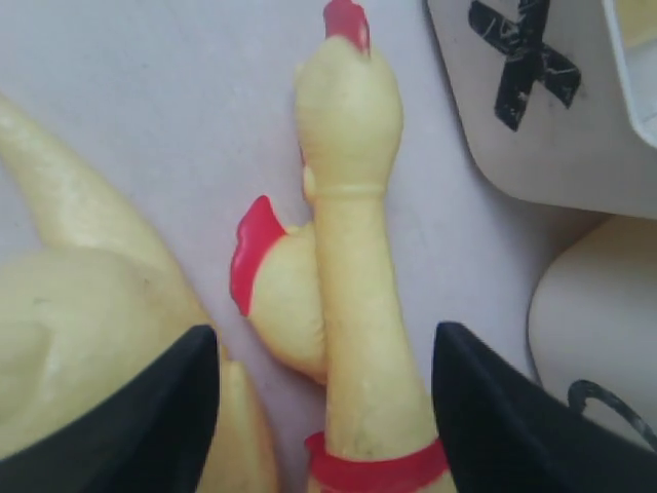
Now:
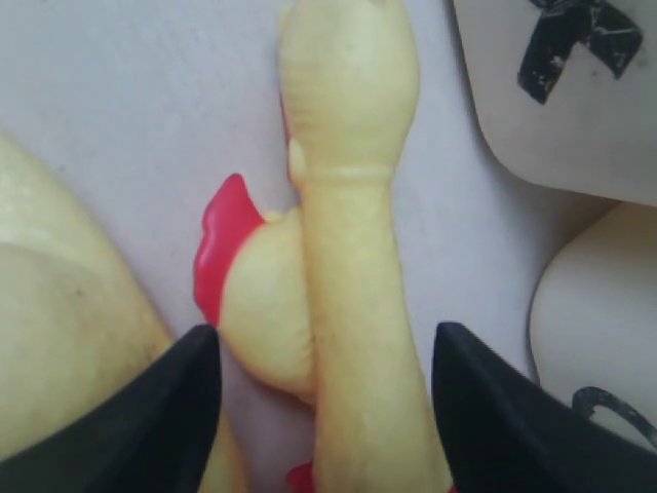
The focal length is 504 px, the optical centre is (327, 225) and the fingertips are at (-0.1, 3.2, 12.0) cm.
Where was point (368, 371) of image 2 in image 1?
[366, 346]
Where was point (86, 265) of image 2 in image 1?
[150, 264]
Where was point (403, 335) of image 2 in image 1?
[395, 317]
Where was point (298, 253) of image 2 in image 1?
[312, 257]
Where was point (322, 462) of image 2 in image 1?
[332, 422]
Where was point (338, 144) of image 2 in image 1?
[338, 168]
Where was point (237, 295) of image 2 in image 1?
[263, 290]
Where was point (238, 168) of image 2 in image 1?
[265, 191]
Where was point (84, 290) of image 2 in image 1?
[150, 280]
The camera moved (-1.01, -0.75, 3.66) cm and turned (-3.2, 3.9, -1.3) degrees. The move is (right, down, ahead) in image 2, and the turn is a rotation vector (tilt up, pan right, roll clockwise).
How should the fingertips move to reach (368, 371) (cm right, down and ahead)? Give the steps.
Match in image 1: (366, 346)
Lens distortion: small
Without the rotation = (366, 346) rotated by (3.2, -3.9, 1.3) degrees = (329, 317)
Disparity in y = 317 - 371 = -54 px
Pixels from centre = 317 - 225 = 92 px
Depth = (focal length × move down - pixels from centre × move ahead) / disparity = (504 × (-0.75) - 92 × 3.66) / (-54) = (-378 - 336.72) / (-54) = -714.72 / (-54) = 13.2 cm
Right of the camera = (x - centre x) × depth / focal length = (368 - 327) × 13.2 / 504 = 1.1 cm
Down from the camera = (y - centre y) × depth / focal length = (371 - 225) × 13.2 / 504 = 3.8 cm
From the fingertips = (right, down, depth) - fingertips = (1.1, 3.8, 13.2) - (-0.1, 3.2, 12.0) = (1.2, 0.6, 1.2) cm
Between the fingers? maybe
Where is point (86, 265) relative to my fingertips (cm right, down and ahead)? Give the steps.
Match in image 1: (150, 264)
Lens distortion: small
Without the rotation = (150, 264) rotated by (3.2, -3.9, 1.3) degrees = (110, 232)
Disparity in y = 232 - 265 = -33 px
Pixels from centre = 232 - 225 = 7 px
Depth = (focal length × move down - pixels from centre × move ahead) / disparity = (504 × (-0.75) - 7 × 3.66) / (-33) = (-378 - 25.62) / (-33) = -403.62 / (-33) = 12.2 cm
Right of the camera = (x - centre x) × depth / focal length = (86 - 327) × 12.2 / 504 = -5.8 cm
Down from the camera = (y - centre y) × depth / focal length = (265 - 225) × 12.2 / 504 = 1.0 cm
From the fingertips = (right, down, depth) - fingertips = (-5.8, 1.0, 12.2) - (-0.1, 3.2, 12.0) = (-5.7, -2.2, 0.2) cm
Between the fingers? no
